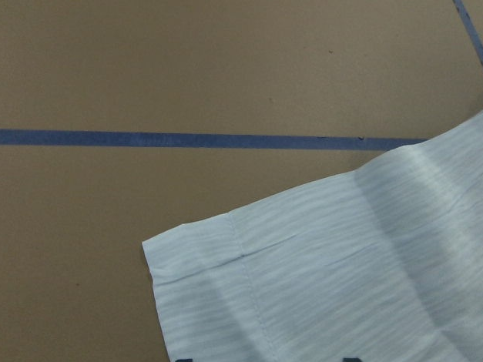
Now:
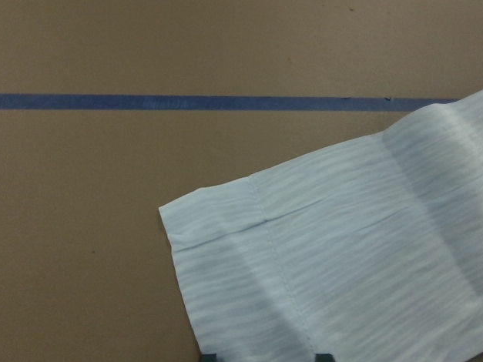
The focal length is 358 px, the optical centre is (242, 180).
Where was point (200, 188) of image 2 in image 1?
[182, 224]
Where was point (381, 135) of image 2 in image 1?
[353, 173]
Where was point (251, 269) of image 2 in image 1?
[227, 302]
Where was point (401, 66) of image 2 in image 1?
[374, 107]
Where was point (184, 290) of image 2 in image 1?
[163, 322]
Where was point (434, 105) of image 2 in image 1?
[402, 147]
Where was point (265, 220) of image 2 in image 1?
[242, 255]
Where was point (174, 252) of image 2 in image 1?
[155, 285]
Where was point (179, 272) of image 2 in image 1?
[159, 305]
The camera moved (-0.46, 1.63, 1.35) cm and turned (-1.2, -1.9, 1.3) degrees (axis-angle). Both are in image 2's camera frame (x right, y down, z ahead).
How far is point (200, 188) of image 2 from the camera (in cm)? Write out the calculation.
In image 1: (182, 224)
Lens distortion: small
With the camera's turn undone = (182, 224) rotated by (1.2, 1.9, -1.3) degrees = (195, 217)
Parallax in y = 217 - 188 = 29 px
Pixels from centre = 217 - 180 = 37 px
Depth = (focal length × move down - pixels from centre × move ahead) / parallax = (358 × 1.63 - 37 × 1.35) / 29 = (583.54 - 49.95) / 29 = 533.59 / 29 = 18.4 cm
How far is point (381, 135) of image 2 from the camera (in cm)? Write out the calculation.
In image 1: (353, 173)
Lens distortion: small
With the camera's turn undone = (353, 173) rotated by (1.2, 1.9, -1.3) degrees = (366, 163)
Parallax in y = 163 - 135 = 28 px
Pixels from centre = 163 - 180 = -17 px
Depth = (focal length × move down - pixels from centre × move ahead) / parallax = (358 × 1.63 - (-17) × 1.35) / 28 = (583.54 - (-22.95)) / 28 = 606.49 / 28 = 21.7 cm
